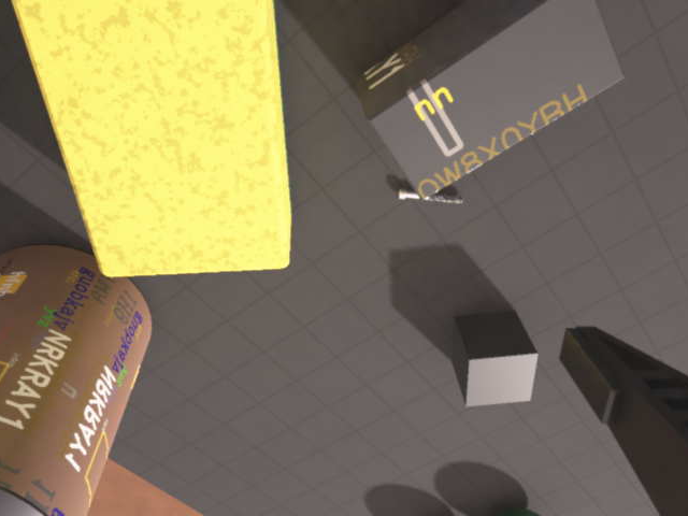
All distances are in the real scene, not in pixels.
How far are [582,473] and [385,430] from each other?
0.428 feet

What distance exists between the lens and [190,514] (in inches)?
60.83

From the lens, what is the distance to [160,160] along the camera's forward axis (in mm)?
159

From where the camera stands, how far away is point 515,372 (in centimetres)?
23.3

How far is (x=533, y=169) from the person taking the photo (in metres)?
0.213

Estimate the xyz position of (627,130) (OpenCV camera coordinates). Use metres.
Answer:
(0.108, -0.049, 0.206)

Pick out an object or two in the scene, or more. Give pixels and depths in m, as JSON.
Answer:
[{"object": "bolt", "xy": [436, 197], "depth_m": 0.213}, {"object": "sponge", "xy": [168, 129], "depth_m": 0.154}, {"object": "cube", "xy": [492, 358], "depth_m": 0.228}, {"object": "box", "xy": [485, 83], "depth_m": 0.150}, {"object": "can", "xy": [26, 391], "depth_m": 0.158}]

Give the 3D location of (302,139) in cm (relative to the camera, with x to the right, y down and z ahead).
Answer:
(-1.6, -4.5, 20.0)

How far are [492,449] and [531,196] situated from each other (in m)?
0.162

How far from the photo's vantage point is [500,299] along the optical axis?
24.8 centimetres

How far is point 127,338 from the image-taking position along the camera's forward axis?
20.8 centimetres

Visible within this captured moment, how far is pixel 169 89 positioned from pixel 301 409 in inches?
7.29

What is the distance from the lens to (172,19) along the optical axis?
0.454 ft

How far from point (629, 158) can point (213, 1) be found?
16.7cm

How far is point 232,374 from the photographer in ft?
0.867
